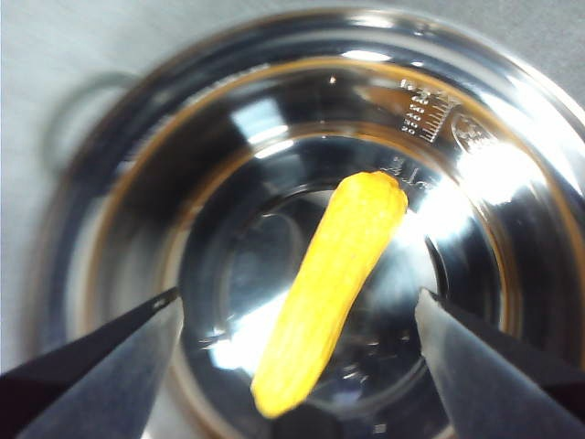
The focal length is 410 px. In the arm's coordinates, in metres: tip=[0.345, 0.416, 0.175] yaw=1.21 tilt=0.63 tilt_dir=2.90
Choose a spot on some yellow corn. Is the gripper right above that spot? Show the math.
Yellow corn: pixel (331, 288)
Going straight down, the gripper lands at: (309, 306)
Offset right in the picture: about 0.011 m
Offset up in the picture: about 0.008 m
Picture right, in the arm's axes = (cos(yaw), sin(yaw)) = (cos(1.21), sin(1.21)) = (0.353, 0.936)
Picture up, in the arm's axes = (-sin(yaw), cos(yaw)) = (-0.936, 0.353)
Move = offset right * picture right + offset up * picture up = 0.011 * (0.353, 0.936) + 0.008 * (-0.936, 0.353) = (-0.004, 0.013) m
Target = tip + move = (0.345, 0.416) + (-0.004, 0.013) = (0.341, 0.429) m
Distance to move = sqrt((-0.004)^2 + 0.013^2) = 0.014 m
Lined up (within 0.02 m)? 0.014 < 0.02, so yes
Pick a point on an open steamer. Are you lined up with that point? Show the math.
Open steamer: pixel (111, 230)
Going straight down, the gripper lands at: (309, 306)
Offset right in the picture: about -0.090 m
Offset up in the picture: about 0.032 m
Picture right, in the arm's axes = (cos(yaw), sin(yaw)) = (cos(1.21), sin(1.21)) = (0.353, 0.936)
Picture up, in the arm's axes = (-sin(yaw), cos(yaw)) = (-0.936, 0.353)
Move = offset right * picture right + offset up * picture up = -0.090 * (0.353, 0.936) + 0.032 * (-0.936, 0.353) = (-0.062, -0.073) m
Target = tip + move = (0.345, 0.416) + (-0.062, -0.073) = (0.283, 0.343) m
Distance to move = sqrt((-0.062)^2 + (-0.073)^2) = 0.096 m
Lined up (within 0.02 m)? 0.096 >= 0.02, so no
